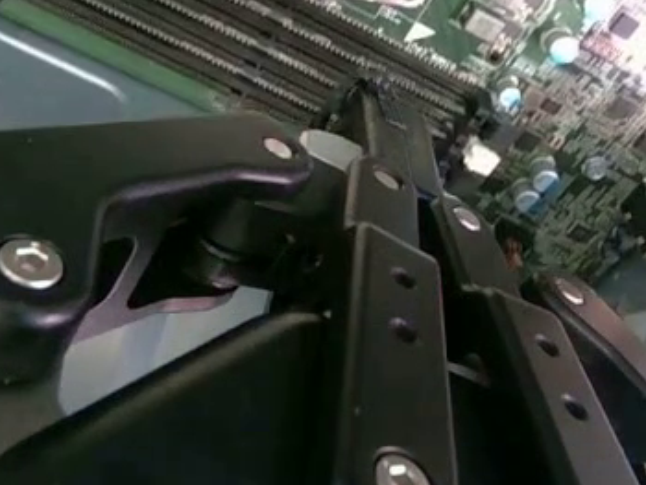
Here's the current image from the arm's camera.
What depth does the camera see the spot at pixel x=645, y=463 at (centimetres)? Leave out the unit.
10.1
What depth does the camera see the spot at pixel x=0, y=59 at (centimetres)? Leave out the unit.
19.7
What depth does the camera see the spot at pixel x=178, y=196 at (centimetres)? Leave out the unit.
9.8
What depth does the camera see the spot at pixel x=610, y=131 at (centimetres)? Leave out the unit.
22.5
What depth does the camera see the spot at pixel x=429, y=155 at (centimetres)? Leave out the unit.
14.2
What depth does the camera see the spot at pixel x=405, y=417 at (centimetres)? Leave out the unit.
7.4
